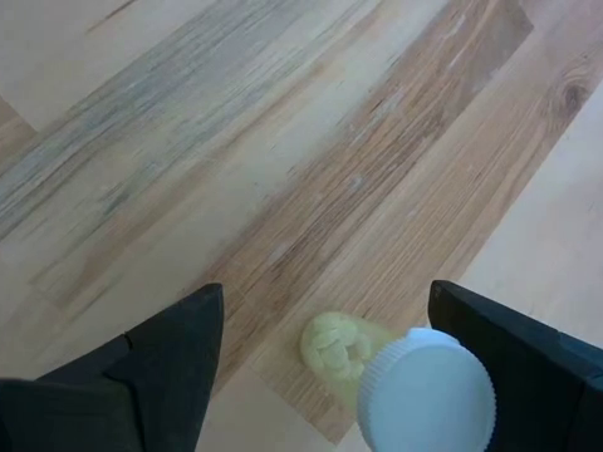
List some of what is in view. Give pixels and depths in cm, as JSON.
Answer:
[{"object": "pale bottle", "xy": [427, 386], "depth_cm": 6.8}]

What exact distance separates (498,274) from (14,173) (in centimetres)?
17.0

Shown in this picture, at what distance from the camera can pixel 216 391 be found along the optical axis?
120 mm

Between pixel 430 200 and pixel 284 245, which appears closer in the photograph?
pixel 284 245

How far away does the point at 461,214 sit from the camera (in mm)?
160

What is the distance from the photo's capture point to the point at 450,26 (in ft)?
0.545

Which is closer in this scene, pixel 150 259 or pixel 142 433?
pixel 142 433

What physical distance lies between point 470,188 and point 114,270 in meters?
0.133

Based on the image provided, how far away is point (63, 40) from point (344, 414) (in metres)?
0.143

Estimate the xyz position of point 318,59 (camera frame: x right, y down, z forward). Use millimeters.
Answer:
(6, -58, 142)

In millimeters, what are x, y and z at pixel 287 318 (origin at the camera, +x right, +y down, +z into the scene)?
(-5, 30, 130)

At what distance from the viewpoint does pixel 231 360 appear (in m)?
0.122

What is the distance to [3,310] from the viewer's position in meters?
0.101

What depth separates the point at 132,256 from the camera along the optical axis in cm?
11.4

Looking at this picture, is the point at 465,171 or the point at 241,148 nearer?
the point at 241,148

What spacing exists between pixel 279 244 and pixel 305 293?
0.72 inches

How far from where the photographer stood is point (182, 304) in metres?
0.088

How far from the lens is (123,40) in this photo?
0.117m
